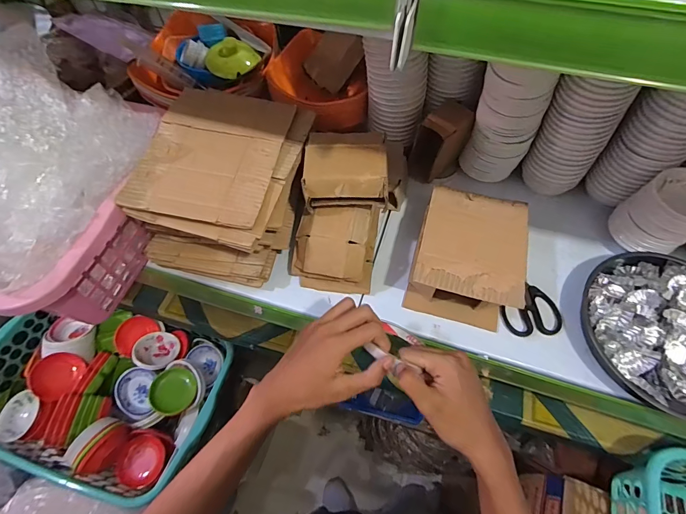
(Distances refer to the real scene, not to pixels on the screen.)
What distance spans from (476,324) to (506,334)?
0.039 metres

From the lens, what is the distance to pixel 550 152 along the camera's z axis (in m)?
0.517

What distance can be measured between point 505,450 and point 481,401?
48mm

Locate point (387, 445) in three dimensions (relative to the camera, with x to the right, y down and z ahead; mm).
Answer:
(140, 597, 1134)

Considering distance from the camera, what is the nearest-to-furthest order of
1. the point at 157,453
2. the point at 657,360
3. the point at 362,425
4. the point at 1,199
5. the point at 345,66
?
the point at 1,199 < the point at 657,360 < the point at 345,66 < the point at 157,453 < the point at 362,425

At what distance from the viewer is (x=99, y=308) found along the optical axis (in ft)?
1.532

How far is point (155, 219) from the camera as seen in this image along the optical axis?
1.371 ft

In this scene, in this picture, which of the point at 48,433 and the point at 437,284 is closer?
the point at 437,284

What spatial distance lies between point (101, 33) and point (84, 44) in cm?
3.4

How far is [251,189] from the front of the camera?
0.419 meters

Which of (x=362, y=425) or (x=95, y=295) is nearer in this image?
(x=95, y=295)

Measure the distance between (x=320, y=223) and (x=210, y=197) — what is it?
0.136m

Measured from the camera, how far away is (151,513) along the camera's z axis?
35.7 cm

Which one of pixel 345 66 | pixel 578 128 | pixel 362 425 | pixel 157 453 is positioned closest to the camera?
pixel 578 128

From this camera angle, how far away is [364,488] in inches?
93.52

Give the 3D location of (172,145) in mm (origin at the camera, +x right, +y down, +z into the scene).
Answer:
(-210, -138, 443)

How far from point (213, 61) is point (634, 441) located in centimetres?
88.5

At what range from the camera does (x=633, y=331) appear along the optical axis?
0.438 metres

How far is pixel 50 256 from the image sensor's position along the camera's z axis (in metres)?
0.364

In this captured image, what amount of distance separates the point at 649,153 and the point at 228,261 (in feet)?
1.883

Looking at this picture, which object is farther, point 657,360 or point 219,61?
point 219,61

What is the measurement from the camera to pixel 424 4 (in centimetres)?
23.8

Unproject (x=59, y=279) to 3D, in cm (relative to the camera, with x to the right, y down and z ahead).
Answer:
(-29.4, 2.3, 37.2)
